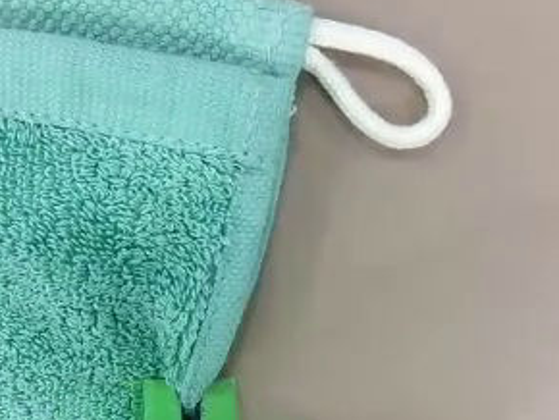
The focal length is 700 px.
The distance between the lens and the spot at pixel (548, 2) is 13.4 centimetres.
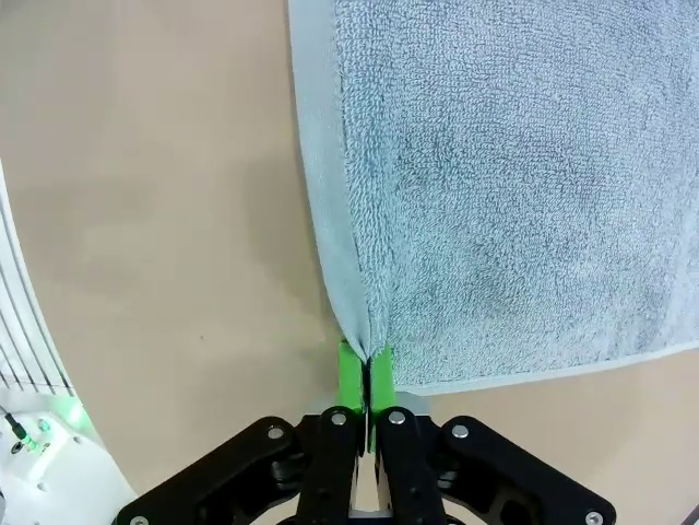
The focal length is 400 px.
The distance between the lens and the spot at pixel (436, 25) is 10.8 centimetres.
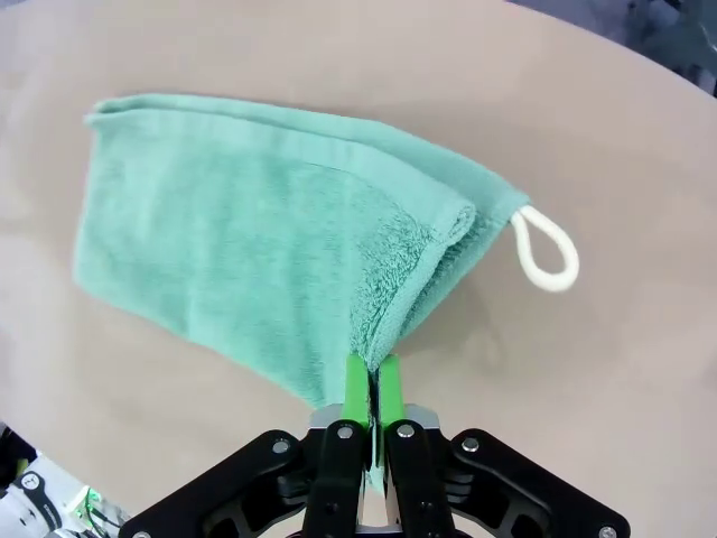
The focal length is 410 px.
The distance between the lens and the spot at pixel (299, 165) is 23.5 centimetres.
